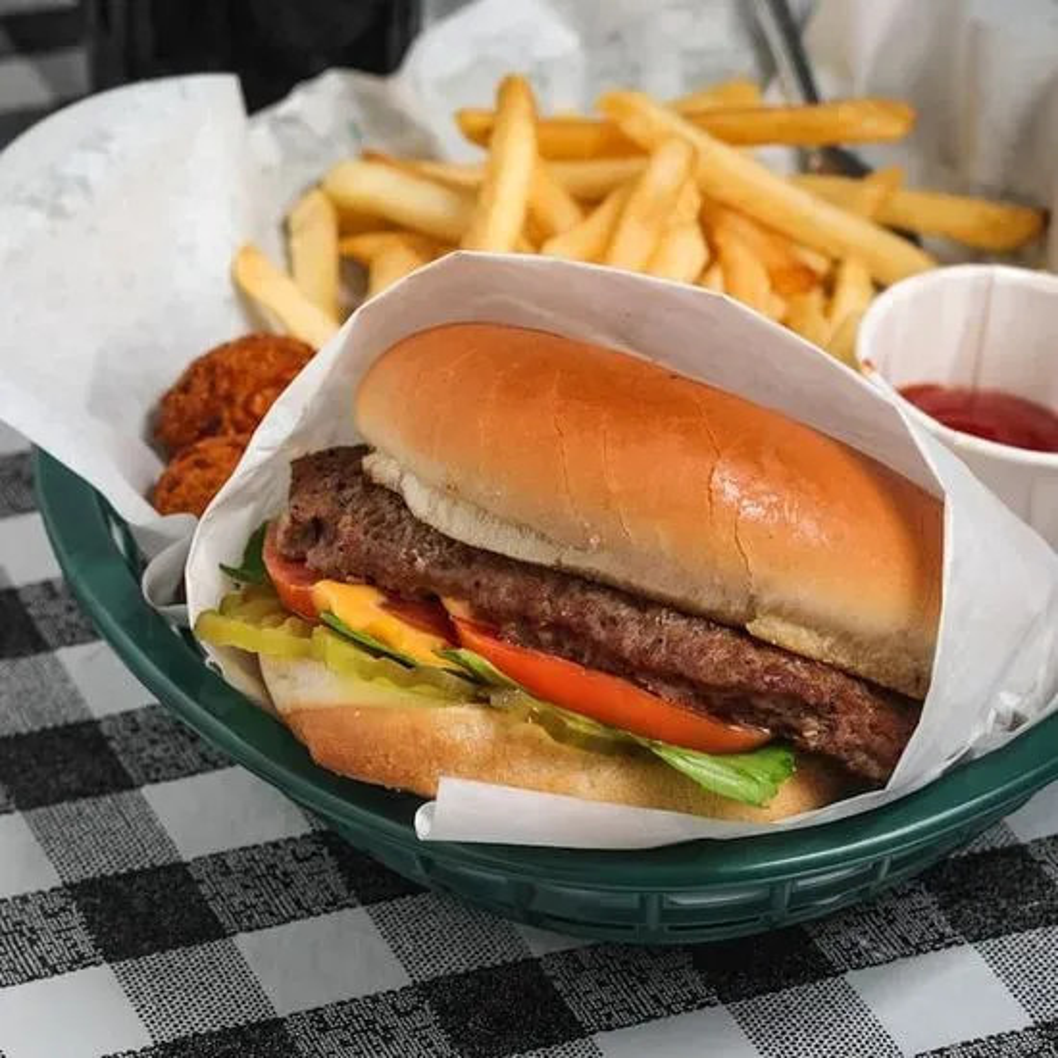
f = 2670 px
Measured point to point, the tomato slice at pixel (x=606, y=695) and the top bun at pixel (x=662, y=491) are 3.6 centimeters apart.
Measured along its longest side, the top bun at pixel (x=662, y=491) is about 10.5 centimeters.
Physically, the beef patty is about 11.2 centimeters in length.
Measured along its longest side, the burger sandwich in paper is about 11.8 centimeters.
